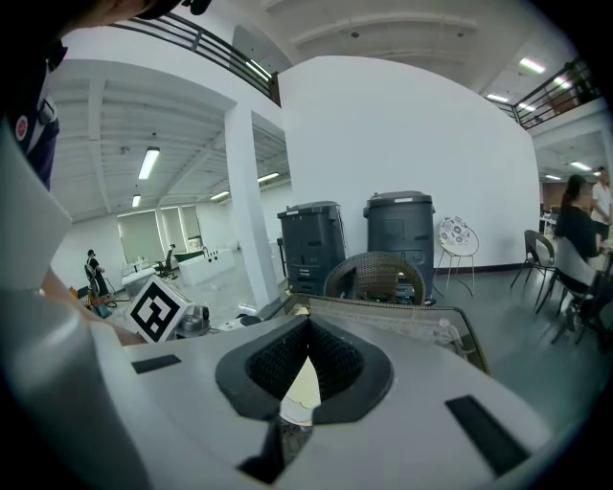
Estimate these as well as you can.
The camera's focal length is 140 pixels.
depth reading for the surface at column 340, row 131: 5.4 feet
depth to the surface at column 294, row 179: 6.9 feet
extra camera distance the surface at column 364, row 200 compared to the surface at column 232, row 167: 1.4 feet
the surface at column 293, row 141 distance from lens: 6.4 feet
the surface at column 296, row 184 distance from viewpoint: 6.9 feet
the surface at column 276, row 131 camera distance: 6.3 feet
